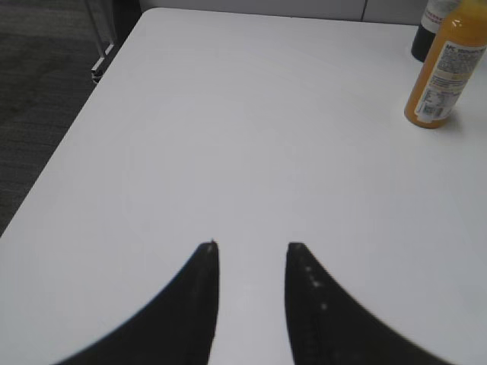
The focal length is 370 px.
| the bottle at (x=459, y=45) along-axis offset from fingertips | 31.6 centimeters |
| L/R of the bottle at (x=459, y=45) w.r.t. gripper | Right |
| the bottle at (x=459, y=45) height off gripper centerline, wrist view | 5.9 centimeters up |
